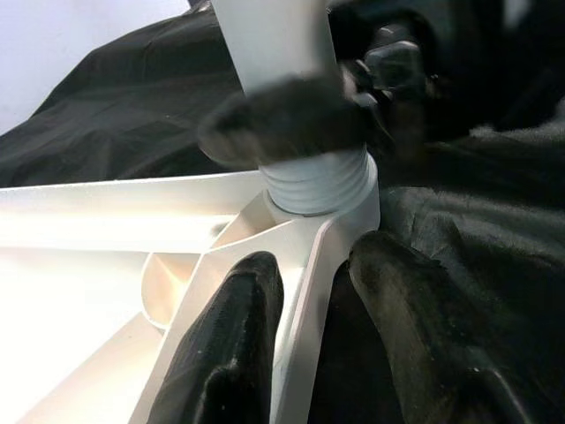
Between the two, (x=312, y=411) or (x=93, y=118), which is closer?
(x=312, y=411)

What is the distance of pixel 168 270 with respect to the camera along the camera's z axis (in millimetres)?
156

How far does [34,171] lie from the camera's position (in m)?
0.34

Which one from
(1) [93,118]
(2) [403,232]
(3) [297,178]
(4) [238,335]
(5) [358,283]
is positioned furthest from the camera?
(1) [93,118]

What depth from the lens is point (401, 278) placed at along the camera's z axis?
73 millimetres

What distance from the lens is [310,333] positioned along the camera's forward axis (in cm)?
11.4

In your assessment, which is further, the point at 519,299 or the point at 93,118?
the point at 93,118

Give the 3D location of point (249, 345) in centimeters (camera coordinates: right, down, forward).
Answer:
(-0.6, 2.3, 6.2)

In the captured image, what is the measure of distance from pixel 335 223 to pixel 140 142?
0.718 ft

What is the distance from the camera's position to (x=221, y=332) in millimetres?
63

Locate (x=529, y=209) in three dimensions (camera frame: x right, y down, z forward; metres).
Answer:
(0.105, -0.001, 0.153)

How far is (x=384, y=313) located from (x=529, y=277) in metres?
0.09

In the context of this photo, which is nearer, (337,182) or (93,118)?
(337,182)

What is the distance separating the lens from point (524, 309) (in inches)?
5.07

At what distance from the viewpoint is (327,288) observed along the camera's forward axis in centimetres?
13.2

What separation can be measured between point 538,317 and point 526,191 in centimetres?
6.0

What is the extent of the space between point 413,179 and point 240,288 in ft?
0.44

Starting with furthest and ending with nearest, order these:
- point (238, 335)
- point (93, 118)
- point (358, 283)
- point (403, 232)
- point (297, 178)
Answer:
point (93, 118), point (403, 232), point (297, 178), point (358, 283), point (238, 335)

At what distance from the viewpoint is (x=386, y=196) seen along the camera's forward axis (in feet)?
0.59

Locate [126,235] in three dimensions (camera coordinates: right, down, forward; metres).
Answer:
(-0.090, 0.013, 0.201)

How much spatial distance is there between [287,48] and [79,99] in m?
0.41

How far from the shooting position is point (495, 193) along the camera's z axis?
16.4 centimetres
